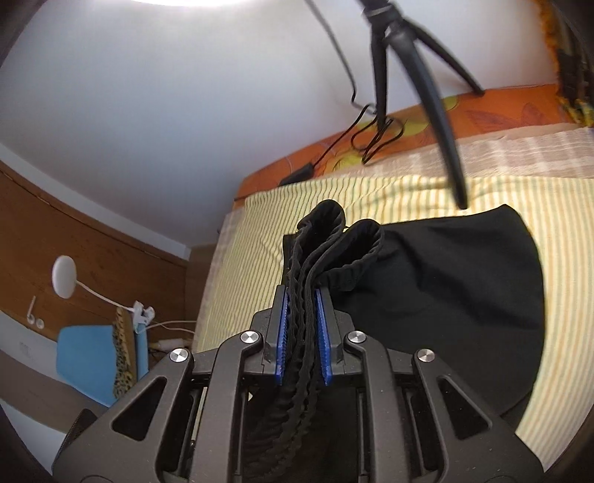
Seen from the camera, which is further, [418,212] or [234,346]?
[418,212]

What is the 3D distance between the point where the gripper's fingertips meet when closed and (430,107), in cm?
17.0

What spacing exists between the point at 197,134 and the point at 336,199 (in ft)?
1.021

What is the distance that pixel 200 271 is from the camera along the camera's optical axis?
4.075 ft

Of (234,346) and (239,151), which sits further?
(239,151)

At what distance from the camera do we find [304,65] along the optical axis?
228 mm

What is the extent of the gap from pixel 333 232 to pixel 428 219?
0.326 feet

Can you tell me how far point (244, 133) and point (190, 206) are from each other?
0.491 metres

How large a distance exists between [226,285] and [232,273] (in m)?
0.026

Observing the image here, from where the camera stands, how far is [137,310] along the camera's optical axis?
1.900 ft

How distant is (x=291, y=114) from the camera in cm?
31.6

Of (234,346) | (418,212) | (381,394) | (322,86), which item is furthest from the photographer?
(322,86)

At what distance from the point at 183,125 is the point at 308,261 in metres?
0.401

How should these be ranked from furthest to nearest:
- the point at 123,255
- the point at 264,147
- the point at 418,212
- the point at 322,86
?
1. the point at 123,255
2. the point at 264,147
3. the point at 322,86
4. the point at 418,212

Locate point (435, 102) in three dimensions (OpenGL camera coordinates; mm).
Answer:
(106, 102, -129)

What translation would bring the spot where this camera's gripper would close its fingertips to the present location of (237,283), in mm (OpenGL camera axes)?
(-94, -38, -225)

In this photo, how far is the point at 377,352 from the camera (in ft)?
0.207

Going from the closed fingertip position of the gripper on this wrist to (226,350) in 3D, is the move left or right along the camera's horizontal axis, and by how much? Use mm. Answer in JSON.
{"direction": "left", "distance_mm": 24}

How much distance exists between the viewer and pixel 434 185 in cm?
18.1

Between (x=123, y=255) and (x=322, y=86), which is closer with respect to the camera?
(x=322, y=86)

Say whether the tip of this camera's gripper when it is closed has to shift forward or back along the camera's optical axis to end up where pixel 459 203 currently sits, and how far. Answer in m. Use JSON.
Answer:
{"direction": "forward", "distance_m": 0.030}

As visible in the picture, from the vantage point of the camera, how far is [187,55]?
8.45 inches

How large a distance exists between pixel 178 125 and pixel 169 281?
46.76 inches

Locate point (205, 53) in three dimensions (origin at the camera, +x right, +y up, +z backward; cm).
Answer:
(-12.2, 24.4, -21.5)

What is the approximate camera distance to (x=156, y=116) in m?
0.339

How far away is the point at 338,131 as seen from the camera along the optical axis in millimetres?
329

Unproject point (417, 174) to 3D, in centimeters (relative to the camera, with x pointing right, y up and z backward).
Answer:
(12.1, 6.1, -20.0)
